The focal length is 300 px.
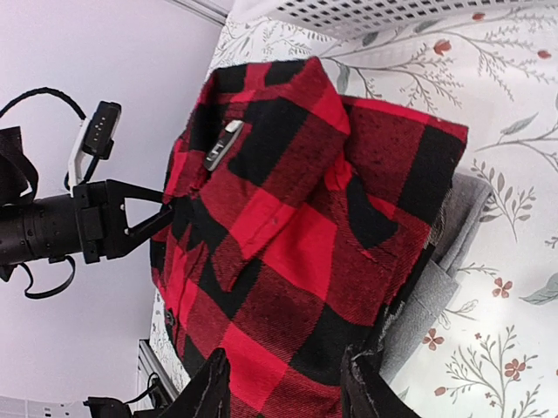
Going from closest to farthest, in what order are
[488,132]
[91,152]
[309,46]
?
[488,132]
[91,152]
[309,46]

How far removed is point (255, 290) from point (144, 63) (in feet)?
1.737

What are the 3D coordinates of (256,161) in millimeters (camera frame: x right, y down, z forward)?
(-12, -23, 148)

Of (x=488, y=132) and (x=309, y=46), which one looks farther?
(x=309, y=46)

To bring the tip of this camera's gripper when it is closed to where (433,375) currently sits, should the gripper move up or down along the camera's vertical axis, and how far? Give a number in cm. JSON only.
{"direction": "down", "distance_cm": 5.5}

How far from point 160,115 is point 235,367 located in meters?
0.512

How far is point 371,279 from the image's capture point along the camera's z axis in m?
0.122

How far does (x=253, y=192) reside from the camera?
14.7 centimetres

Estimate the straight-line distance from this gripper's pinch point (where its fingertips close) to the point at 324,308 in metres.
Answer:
0.042

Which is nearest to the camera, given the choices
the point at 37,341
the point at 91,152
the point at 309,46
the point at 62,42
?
the point at 91,152

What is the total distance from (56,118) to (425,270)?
1.860 feet

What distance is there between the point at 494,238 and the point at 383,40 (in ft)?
0.621

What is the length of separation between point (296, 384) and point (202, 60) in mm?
614

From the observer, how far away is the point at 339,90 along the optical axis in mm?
257

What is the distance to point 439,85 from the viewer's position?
18.3cm

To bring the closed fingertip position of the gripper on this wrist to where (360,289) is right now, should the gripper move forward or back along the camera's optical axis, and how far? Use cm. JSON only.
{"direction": "forward", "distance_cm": 3.1}

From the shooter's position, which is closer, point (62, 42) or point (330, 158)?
point (330, 158)

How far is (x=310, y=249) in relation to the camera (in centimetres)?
14.0

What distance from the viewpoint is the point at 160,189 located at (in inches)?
21.73

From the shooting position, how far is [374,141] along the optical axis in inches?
5.33

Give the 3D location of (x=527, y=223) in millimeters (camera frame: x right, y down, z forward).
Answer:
(140, 9, 129)

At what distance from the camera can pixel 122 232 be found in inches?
8.92

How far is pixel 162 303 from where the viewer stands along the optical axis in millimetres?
482

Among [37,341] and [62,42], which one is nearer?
[62,42]

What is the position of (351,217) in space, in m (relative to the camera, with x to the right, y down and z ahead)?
(0.032, 0.004, 0.133)

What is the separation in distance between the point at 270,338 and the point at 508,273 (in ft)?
0.452

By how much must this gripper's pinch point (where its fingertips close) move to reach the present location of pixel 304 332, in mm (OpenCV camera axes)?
(10, 7, 38)
